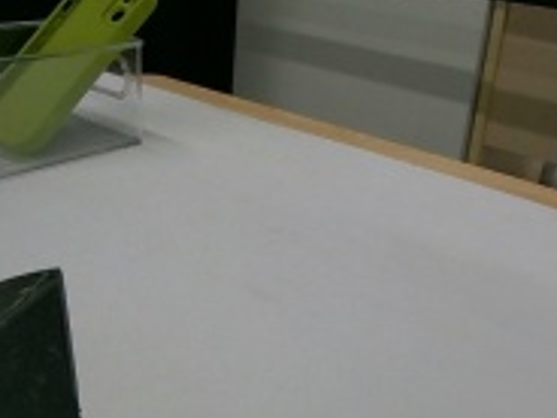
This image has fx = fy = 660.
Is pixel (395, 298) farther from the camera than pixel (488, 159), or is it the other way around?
Pixel (488, 159)
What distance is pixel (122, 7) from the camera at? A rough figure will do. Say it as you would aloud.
Fifty centimetres
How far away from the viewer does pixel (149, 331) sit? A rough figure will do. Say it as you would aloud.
Twenty-eight centimetres
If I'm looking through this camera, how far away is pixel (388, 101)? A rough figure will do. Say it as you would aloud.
One hundred sixty-four centimetres
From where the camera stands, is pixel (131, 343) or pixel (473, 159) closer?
Pixel (131, 343)
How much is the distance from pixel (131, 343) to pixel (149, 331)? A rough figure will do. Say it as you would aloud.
One centimetre
